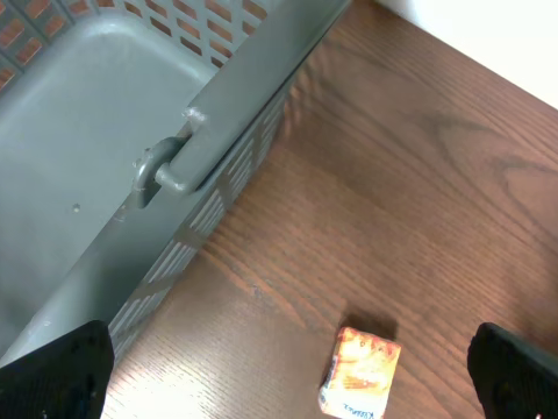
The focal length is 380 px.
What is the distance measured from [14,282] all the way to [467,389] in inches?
17.23

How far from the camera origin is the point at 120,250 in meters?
0.159

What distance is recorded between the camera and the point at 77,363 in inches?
3.37

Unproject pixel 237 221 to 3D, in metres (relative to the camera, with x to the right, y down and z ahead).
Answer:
(-0.041, 0.012, 0.377)

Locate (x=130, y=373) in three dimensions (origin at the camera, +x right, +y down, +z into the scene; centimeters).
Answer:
(-13.5, 14.9, 34.7)

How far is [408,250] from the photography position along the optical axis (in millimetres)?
378

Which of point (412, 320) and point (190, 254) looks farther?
point (412, 320)

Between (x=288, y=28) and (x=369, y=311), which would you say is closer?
(x=288, y=28)

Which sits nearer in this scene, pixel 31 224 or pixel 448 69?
pixel 31 224

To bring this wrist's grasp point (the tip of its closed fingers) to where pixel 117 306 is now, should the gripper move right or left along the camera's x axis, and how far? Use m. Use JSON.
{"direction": "left", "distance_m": 0.067}

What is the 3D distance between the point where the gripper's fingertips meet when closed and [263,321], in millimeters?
275

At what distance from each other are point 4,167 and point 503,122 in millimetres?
522

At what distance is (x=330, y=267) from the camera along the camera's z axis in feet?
1.219

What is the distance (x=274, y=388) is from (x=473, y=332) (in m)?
0.201

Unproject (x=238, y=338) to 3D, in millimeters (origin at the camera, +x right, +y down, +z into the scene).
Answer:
(-37, 121, 356)

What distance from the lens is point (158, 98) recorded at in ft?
1.291

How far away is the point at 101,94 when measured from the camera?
0.392 meters

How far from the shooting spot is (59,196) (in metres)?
0.368

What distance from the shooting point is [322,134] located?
15.70 inches

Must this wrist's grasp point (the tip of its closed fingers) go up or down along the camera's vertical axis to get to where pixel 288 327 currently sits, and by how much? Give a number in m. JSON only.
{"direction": "down", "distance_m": 0.078}

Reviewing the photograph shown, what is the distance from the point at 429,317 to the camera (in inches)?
14.39

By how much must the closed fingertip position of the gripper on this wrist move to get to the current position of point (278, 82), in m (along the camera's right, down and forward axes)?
(-0.002, -0.093, 0.080)

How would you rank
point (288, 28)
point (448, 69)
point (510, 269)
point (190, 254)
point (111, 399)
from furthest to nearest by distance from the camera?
point (448, 69) → point (510, 269) → point (111, 399) → point (190, 254) → point (288, 28)

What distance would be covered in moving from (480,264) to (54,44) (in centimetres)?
49.0

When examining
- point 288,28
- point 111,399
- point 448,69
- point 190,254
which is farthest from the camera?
point 448,69

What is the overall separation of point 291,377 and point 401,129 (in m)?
0.276

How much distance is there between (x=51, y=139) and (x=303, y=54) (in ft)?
1.018
